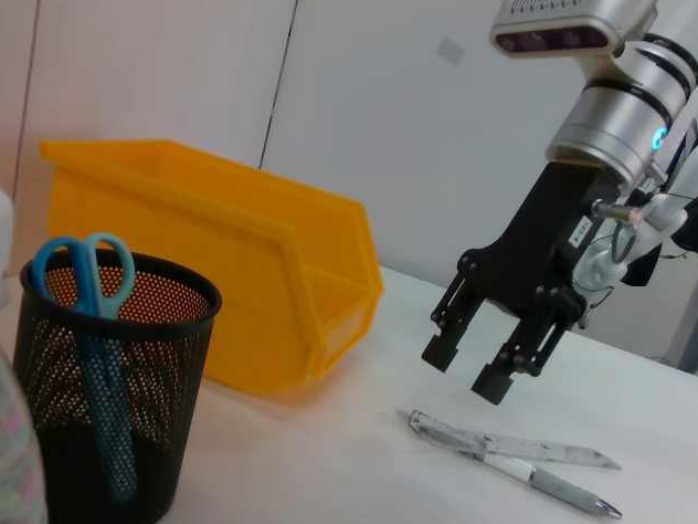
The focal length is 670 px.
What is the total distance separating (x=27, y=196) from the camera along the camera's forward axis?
0.510 metres

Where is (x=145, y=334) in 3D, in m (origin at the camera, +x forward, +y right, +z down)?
(0.270, -0.082, 0.029)

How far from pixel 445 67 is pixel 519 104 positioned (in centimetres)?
9.5

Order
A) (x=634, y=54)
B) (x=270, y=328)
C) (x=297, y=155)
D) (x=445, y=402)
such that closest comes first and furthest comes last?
(x=634, y=54) → (x=270, y=328) → (x=445, y=402) → (x=297, y=155)

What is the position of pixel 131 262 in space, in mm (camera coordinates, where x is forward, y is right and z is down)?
(336, -108, 0)

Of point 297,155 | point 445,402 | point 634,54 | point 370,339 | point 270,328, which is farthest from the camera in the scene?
point 297,155

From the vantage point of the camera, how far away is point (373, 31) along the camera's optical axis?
0.801 m

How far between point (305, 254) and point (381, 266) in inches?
12.10

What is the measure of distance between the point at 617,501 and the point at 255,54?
0.586 m

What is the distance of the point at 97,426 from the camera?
279mm

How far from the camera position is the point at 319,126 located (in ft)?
2.773

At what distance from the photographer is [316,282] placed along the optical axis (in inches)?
20.75

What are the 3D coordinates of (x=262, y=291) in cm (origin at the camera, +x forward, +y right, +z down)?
(40.6, -5.3, 1.8)

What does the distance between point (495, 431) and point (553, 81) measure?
438 millimetres

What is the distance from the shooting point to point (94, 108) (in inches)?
21.60

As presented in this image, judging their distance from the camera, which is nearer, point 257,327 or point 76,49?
point 257,327

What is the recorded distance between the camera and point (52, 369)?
0.274m

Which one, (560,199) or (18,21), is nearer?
(560,199)

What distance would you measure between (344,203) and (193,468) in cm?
23.5

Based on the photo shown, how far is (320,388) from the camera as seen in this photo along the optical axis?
0.477 metres

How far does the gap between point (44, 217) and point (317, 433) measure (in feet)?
0.946

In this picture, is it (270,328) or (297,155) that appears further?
(297,155)

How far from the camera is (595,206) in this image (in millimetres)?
365
